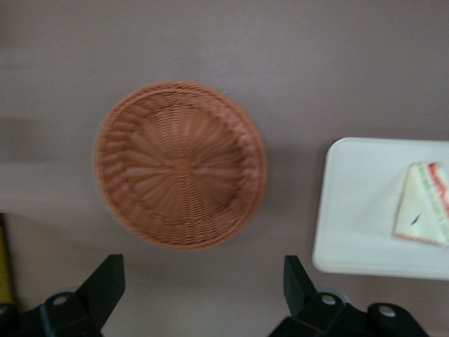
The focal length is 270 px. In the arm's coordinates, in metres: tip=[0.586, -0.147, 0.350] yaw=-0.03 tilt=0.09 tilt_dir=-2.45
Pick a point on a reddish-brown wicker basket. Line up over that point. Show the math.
Reddish-brown wicker basket: pixel (181, 168)
Going straight down, the gripper lands at: (230, 160)
Offset right in the picture: about -0.091 m
Offset up in the picture: about -0.017 m
Picture right, in the arm's axes = (cos(yaw), sin(yaw)) = (cos(-0.03), sin(-0.03)) = (1.000, -0.030)
Picture up, in the arm's axes = (-sin(yaw), cos(yaw)) = (0.030, 1.000)
Move = offset right * picture right + offset up * picture up = -0.091 * (1.000, -0.030) + (-0.017) * (0.030, 1.000) = (-0.092, -0.014) m
Goal = tip + move = (0.586, -0.147) + (-0.092, -0.014) = (0.494, -0.161) m
Distance to move = sqrt((-0.092)^2 + (-0.014)^2) = 0.093 m
Lined up to begin with (within 0.02 m)? 0.093 >= 0.02, so no
